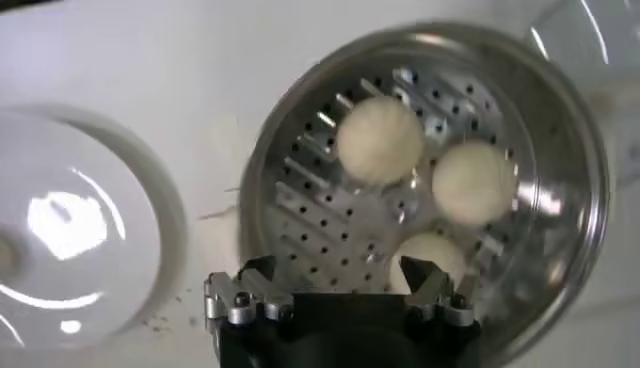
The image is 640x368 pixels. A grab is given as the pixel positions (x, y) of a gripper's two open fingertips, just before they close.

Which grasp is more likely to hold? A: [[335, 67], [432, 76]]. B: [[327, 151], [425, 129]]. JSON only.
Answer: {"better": "B", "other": "misses"}

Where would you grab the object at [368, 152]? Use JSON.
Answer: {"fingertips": [[361, 188], [395, 91]]}

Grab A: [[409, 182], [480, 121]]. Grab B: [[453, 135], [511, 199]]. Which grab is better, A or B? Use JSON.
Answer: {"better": "B", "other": "slips"}

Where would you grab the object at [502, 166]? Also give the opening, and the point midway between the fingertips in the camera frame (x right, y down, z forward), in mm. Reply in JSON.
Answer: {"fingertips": [[449, 224], [490, 136]], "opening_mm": 90, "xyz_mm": [138, -6, 312]}

